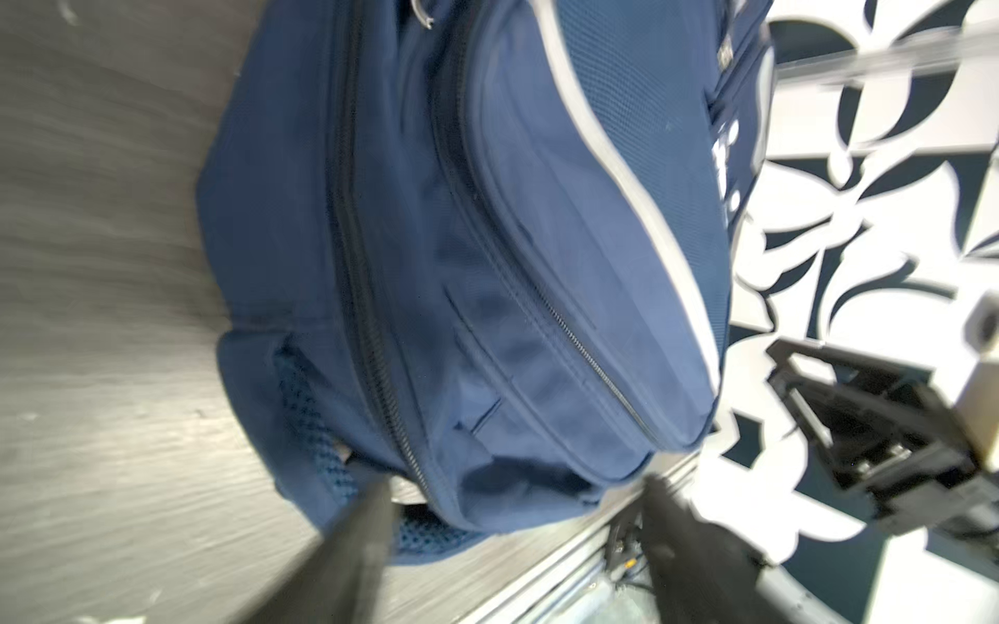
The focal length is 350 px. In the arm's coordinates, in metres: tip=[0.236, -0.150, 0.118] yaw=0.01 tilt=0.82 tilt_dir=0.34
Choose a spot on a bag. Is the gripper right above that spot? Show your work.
Bag: pixel (486, 242)
Where the gripper would land: (444, 453)
Offset right in the picture ~ 0.012 m
Offset up in the picture ~ 0.063 m
Picture right, in the arm's axes = (cos(yaw), sin(yaw)) = (cos(0.01), sin(0.01)) = (1.000, 0.010)
Picture up, in the arm's axes = (-sin(yaw), cos(yaw)) = (-0.010, 1.000)
Move = offset right * picture right + offset up * picture up = 0.012 * (1.000, 0.010) + 0.063 * (-0.010, 1.000) = (0.011, 0.063) m
Goal = tip + move = (0.236, -0.150) + (0.011, 0.063) = (0.247, -0.087) m
Distance to move = sqrt(0.011**2 + 0.063**2) = 0.064 m
Lined up (within 0.02 m)? 0.064 >= 0.02, so no
